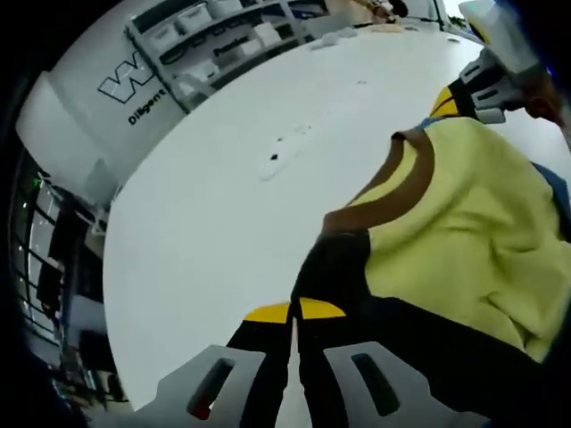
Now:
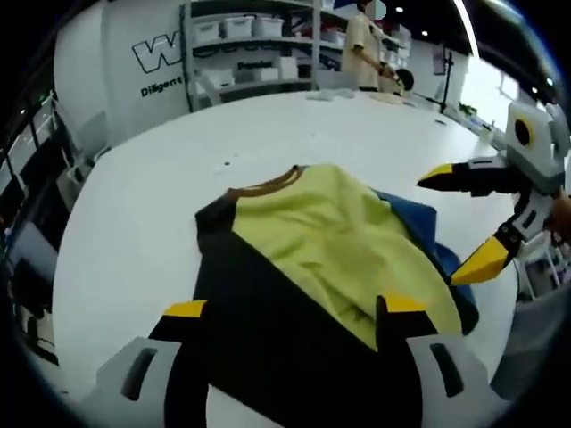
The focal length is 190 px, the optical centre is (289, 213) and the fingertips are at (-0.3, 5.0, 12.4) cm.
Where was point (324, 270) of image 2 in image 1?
[503, 298]
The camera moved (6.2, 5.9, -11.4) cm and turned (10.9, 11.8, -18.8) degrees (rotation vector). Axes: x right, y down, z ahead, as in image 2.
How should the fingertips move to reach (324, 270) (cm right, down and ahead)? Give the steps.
Match in image 1: (503, 298)
Lens distortion: too large to triangulate
Depth ≈ 18.1 cm
Right of the camera ≈ 3.5 cm
Down from the camera ≈ 5.7 cm
From the fingertips = (right, down, depth) - fingertips = (3.5, 5.7, 18.1) - (-0.3, 5.0, 12.4) = (3.8, 0.7, 5.7) cm
Is that point where the fingertips would close? no
